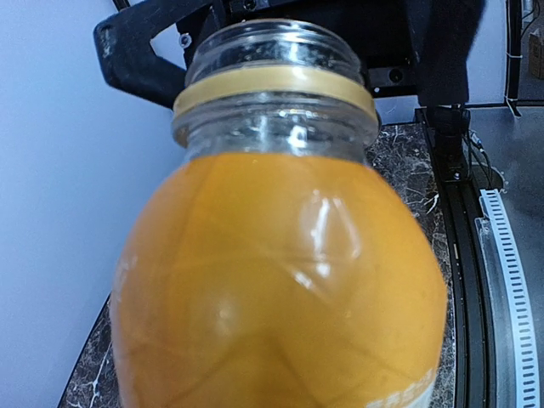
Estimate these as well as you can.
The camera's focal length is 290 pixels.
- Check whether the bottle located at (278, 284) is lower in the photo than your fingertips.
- no
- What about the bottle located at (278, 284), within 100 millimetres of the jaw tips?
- yes
